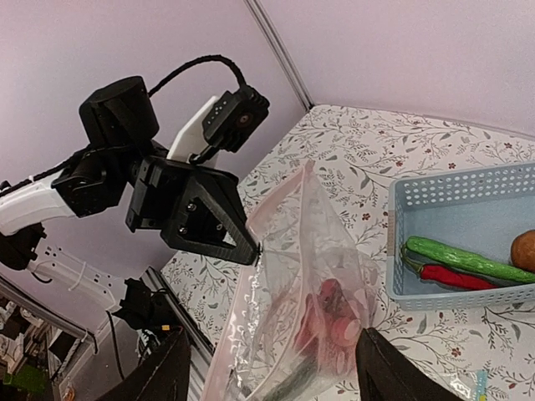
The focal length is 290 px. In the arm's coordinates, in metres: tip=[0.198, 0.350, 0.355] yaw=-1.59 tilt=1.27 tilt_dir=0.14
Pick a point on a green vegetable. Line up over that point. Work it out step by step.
Green vegetable: at (457, 258)
Where the gripper would land: (387, 392)
Gap right in the image ≈ 0.148 m
Gap up in the image ≈ 0.156 m
Image right, in the arm's axes = (cos(yaw), sin(yaw)) = (cos(-1.59), sin(-1.59)) = (-0.019, -1.000)
Image up, in the arm's axes = (-sin(yaw), cos(yaw)) = (1.000, -0.019)
Move = gap right × image right + gap up × image up = 0.148 × (-0.019, -1.000) + 0.156 × (1.000, -0.019) = (0.153, -0.151) m
New position = tip + move = (0.198, 0.350) + (0.153, -0.151) = (0.351, 0.199) m
Distance to move = √(0.153² + (-0.151)²) = 0.215 m
Lined up to begin with (within 0.02 m)? 0.215 ≥ 0.02, so no
